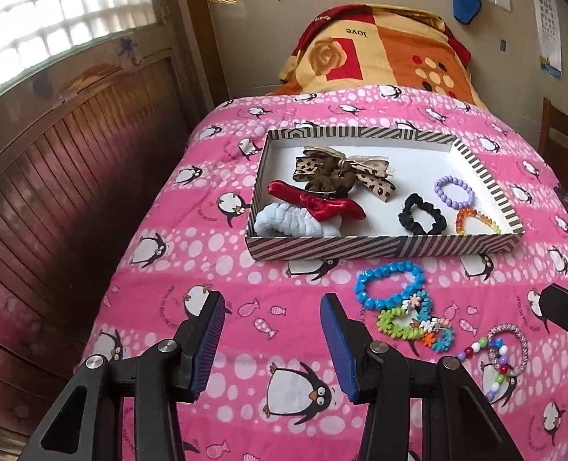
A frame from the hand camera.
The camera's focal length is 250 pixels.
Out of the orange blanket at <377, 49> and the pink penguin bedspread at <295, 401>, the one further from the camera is the orange blanket.
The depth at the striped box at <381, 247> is 0.227 meters.
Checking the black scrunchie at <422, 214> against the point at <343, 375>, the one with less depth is the point at <343, 375>.
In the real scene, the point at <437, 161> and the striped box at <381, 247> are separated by 0.239 meters, point to point.
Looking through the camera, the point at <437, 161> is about 0.349 meters away.
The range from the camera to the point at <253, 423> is 0.151 meters.
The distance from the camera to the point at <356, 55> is 0.504 meters.
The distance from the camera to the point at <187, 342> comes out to 0.078 meters.
